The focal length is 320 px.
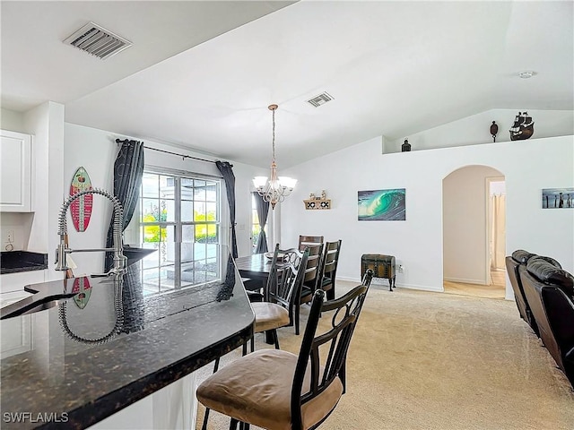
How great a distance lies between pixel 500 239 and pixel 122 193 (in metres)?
8.64

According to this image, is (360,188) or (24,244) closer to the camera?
(24,244)

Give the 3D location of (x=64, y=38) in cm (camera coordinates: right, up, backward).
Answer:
(-141, 112, -200)

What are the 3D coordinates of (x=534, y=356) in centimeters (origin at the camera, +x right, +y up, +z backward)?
(225, -129, -288)

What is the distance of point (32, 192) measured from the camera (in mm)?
2920

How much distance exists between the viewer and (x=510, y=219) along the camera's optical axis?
5.04 meters

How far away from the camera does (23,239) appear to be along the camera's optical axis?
3045mm

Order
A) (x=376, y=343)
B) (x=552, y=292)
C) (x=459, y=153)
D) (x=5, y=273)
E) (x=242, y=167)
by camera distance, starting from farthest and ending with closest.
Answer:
(x=242, y=167)
(x=459, y=153)
(x=376, y=343)
(x=5, y=273)
(x=552, y=292)

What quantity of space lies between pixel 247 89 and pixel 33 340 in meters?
3.40

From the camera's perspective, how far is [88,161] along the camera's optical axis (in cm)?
387

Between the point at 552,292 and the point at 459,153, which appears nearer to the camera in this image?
the point at 552,292

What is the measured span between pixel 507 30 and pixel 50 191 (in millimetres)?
4672

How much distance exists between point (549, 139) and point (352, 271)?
3.87m

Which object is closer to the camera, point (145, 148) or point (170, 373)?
point (170, 373)

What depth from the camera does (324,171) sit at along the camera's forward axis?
6824 millimetres

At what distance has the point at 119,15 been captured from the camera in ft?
5.99

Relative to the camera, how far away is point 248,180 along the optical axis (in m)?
6.66

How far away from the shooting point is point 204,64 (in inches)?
121

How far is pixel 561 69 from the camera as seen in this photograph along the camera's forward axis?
12.7 ft

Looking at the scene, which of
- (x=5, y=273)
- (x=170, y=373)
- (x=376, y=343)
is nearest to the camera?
(x=170, y=373)

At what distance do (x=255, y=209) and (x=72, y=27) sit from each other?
5.04m

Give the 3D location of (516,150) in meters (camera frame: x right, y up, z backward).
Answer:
(3.64, 1.03, -5.04)

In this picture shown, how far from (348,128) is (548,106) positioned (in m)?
3.14
